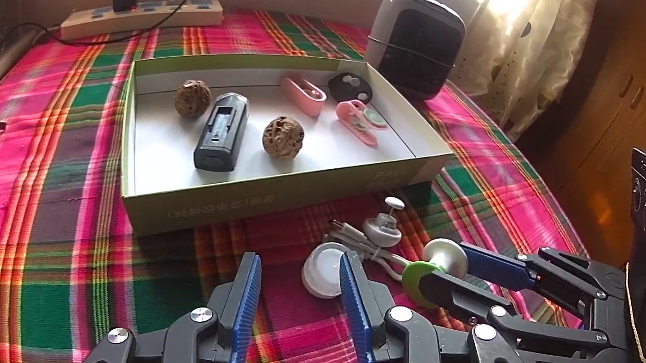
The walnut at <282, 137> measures 2.8 cm across.
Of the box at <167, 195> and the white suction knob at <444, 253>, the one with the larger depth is the white suction knob.
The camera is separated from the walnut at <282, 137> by 18.7 cm.
